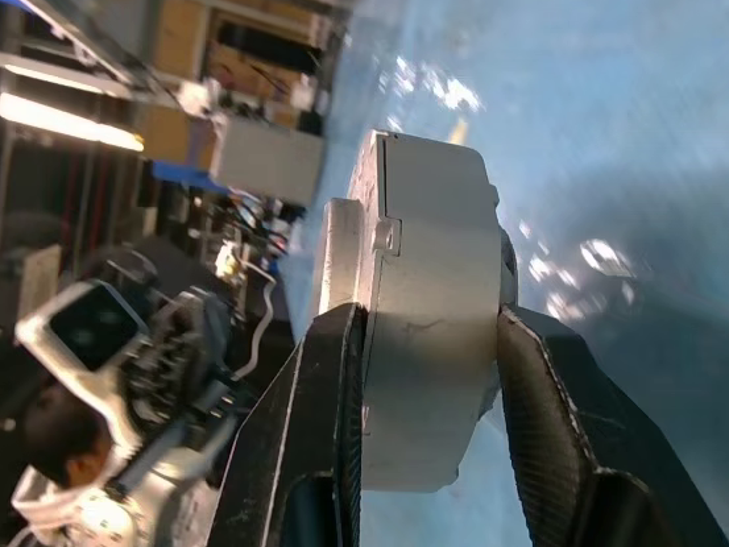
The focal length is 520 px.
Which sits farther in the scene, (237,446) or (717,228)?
(717,228)

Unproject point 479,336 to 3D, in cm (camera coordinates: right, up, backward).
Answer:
(2.1, -1.2, -9.3)

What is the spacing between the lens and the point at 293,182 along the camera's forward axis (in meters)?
0.88

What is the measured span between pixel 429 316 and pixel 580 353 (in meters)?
0.03

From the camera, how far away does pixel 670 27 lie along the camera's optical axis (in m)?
0.15

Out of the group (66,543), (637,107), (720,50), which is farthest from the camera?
(66,543)

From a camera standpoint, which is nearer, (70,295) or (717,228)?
(717,228)

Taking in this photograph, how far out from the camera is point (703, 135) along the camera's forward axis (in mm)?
128

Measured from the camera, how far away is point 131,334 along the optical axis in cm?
28.5

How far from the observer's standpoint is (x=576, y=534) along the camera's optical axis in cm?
6.3

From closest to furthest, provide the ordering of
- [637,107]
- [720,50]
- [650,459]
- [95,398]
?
1. [650,459]
2. [720,50]
3. [637,107]
4. [95,398]

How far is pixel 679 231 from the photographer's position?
0.423 ft

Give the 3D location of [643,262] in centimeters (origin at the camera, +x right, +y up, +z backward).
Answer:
(7.5, 0.3, -13.9)

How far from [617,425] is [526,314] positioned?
0.088ft

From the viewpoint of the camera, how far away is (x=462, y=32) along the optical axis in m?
0.34

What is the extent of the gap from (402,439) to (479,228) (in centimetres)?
4.4

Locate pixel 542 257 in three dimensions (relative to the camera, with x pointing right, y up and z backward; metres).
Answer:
(0.064, 0.005, -0.186)

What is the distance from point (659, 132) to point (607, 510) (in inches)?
4.68

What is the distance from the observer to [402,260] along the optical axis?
9.2 cm

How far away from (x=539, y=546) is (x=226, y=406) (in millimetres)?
247

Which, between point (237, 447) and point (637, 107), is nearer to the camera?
point (237, 447)

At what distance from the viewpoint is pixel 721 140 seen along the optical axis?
0.401 ft

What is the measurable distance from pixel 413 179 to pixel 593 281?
8.2cm
